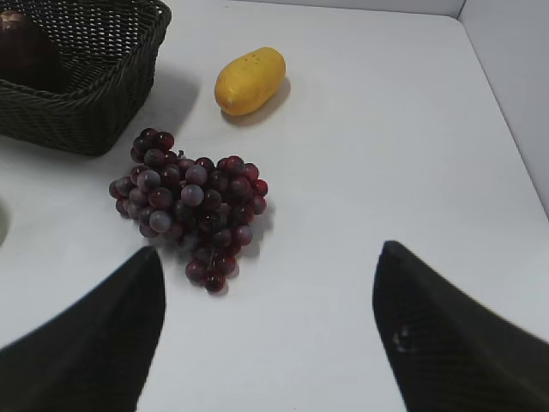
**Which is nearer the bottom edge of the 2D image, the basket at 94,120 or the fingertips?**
The fingertips.

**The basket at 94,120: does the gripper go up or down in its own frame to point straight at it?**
Down.

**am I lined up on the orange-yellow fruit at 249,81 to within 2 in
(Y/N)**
Y.

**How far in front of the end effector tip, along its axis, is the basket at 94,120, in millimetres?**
About 306 mm.

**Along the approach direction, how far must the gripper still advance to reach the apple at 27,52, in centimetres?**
About 36.7 cm.

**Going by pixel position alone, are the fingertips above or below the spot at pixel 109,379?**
Above.

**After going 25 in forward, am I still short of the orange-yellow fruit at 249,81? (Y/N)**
N.

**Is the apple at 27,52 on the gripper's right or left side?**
Left.

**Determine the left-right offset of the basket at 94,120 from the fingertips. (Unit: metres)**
0.166 m left.

